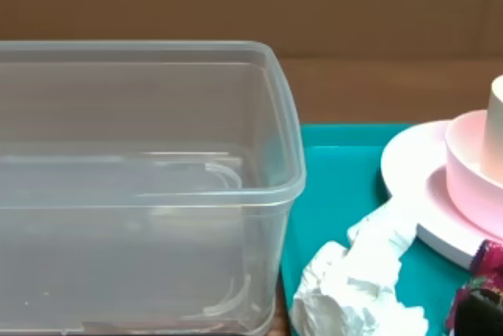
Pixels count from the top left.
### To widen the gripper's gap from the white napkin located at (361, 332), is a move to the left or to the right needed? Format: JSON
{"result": "left"}

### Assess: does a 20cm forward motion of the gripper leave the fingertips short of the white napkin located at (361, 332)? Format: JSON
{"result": false}

